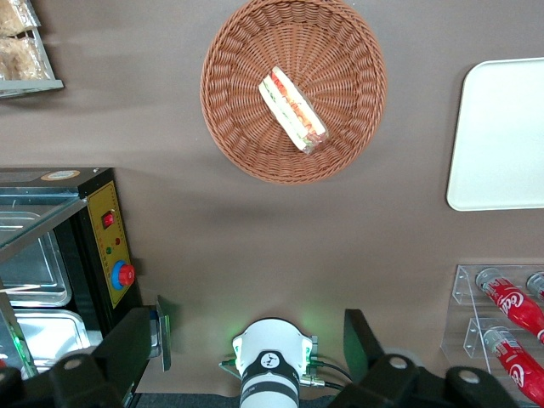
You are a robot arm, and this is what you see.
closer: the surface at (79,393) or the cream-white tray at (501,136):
the surface at (79,393)
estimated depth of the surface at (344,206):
26 inches
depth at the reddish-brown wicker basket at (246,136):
23 inches
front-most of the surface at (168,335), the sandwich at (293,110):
the sandwich at (293,110)
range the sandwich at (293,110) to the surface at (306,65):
4 inches
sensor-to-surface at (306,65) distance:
21 inches
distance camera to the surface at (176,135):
24 inches
